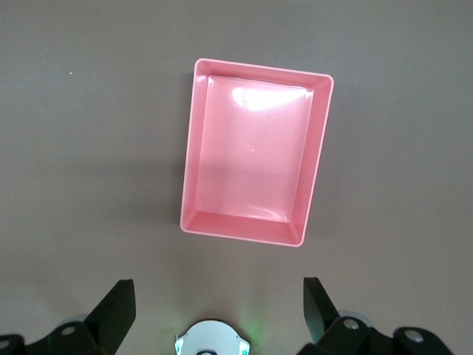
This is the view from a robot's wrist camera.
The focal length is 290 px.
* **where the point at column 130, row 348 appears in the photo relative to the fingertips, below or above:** below
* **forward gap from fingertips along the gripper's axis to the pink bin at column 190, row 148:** 38 cm
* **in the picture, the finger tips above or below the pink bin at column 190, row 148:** below
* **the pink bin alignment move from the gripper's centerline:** 8 cm to the left, then 7 cm up
